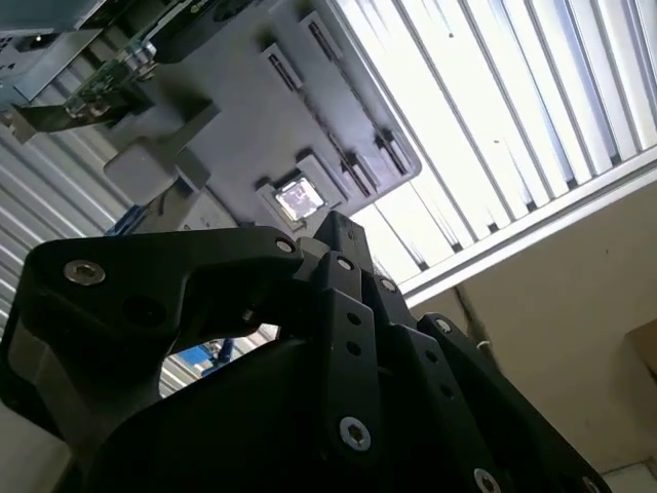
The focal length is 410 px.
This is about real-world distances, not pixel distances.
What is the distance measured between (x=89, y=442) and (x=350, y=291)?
6.5cm

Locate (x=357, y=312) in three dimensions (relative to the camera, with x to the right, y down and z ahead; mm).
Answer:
(7, 16, 95)

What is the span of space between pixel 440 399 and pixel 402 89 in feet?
0.993

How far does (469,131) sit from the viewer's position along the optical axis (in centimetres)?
35.1

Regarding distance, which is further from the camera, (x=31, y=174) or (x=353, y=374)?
(x=31, y=174)

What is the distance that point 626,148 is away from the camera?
0.359 meters

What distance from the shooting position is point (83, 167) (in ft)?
1.205

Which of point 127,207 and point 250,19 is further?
point 127,207

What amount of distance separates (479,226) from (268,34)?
0.259 meters

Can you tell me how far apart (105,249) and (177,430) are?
0.040 m

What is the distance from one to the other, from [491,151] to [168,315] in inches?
13.81

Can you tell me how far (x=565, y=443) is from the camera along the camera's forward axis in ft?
0.281

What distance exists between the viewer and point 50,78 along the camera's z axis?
12.62 inches

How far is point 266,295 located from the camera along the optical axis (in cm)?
10.8

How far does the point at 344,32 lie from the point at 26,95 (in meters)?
0.260

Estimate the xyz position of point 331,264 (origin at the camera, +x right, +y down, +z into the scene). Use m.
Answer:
(0.001, 0.005, 0.115)

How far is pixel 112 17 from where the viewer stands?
0.291 metres

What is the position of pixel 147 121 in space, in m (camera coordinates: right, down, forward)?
(-0.151, -0.104, 0.339)

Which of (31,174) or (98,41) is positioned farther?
(31,174)

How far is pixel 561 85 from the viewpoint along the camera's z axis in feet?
1.085

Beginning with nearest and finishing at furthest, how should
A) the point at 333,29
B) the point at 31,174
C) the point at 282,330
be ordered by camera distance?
the point at 282,330 → the point at 333,29 → the point at 31,174

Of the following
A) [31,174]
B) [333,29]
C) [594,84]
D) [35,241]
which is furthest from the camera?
[35,241]

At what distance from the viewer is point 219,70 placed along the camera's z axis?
317 mm
